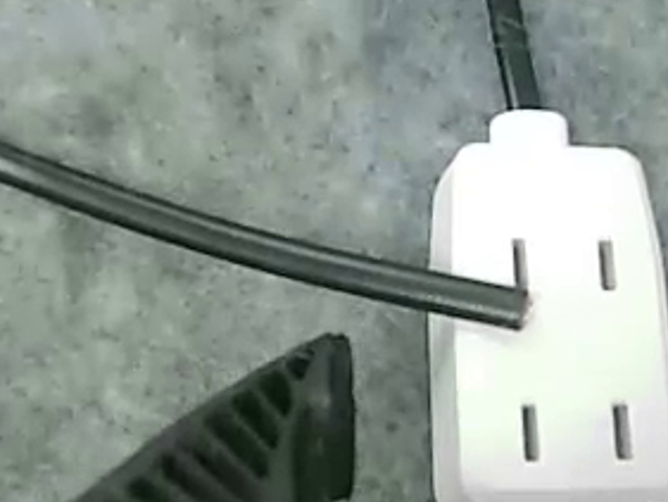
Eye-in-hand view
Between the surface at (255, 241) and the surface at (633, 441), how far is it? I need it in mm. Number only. 56
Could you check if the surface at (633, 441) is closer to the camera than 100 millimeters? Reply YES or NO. NO
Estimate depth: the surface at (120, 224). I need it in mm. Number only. 151
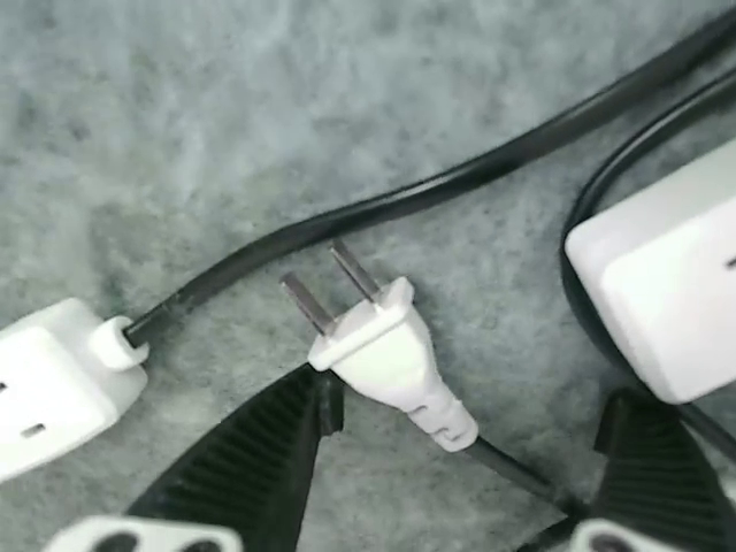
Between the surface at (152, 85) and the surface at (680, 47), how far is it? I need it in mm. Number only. 84
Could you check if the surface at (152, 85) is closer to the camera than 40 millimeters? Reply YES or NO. NO
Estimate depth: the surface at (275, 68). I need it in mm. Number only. 86
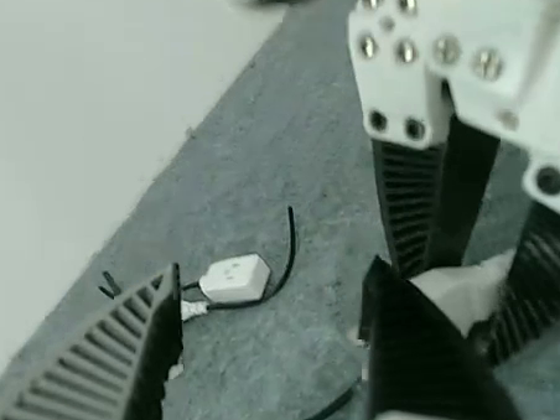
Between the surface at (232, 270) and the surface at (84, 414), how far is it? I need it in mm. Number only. 348
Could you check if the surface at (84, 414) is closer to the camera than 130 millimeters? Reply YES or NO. YES
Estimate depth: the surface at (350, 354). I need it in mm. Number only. 351
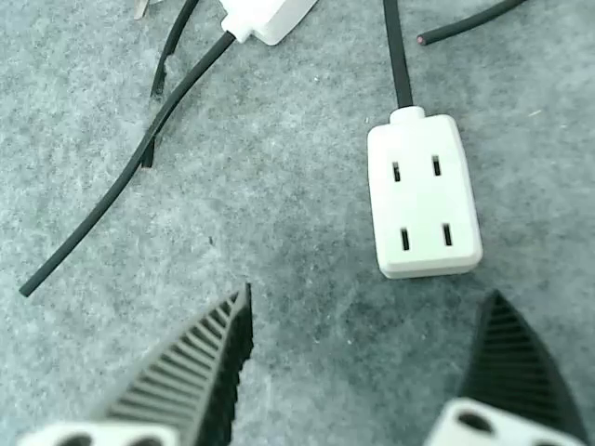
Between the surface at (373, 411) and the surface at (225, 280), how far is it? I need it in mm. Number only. 70
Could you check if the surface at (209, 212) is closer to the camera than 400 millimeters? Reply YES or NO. YES
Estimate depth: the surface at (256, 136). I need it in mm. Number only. 172
